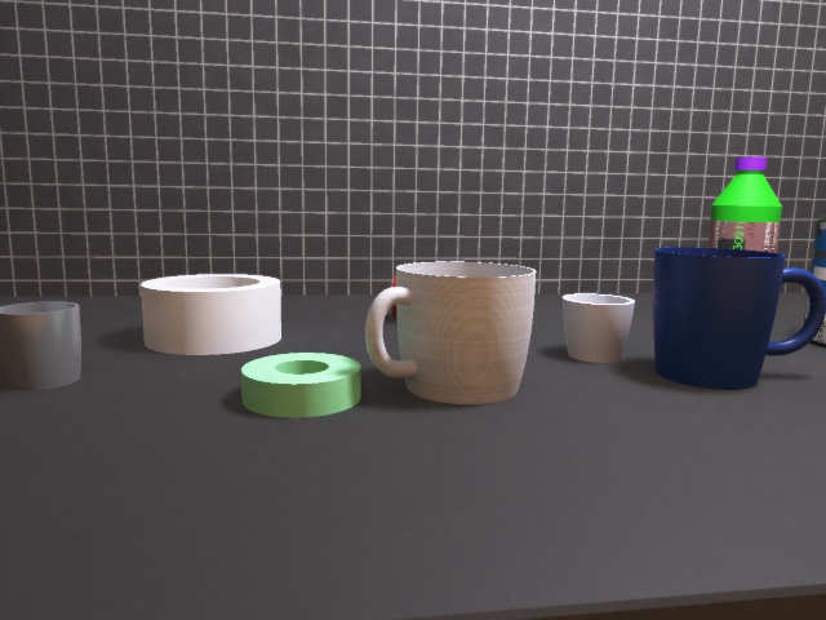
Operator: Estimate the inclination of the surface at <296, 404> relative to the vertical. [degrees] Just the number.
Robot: 0
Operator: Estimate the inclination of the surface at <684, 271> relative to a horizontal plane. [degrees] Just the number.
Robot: 88
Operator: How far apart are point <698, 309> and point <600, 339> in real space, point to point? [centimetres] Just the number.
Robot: 8.0
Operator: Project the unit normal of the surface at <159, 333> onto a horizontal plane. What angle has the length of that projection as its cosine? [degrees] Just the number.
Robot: 0
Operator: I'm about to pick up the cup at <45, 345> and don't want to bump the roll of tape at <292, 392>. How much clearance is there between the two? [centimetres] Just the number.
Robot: 11.4
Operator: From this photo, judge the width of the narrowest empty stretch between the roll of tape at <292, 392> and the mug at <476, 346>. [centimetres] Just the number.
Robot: 1.0
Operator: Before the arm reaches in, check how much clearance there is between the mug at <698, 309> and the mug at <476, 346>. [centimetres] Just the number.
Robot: 9.4
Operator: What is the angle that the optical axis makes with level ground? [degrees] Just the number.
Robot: 10
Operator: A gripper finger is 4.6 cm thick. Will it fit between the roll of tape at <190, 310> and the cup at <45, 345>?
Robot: yes
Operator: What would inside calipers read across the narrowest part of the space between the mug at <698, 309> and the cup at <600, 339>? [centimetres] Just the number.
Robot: 1.7
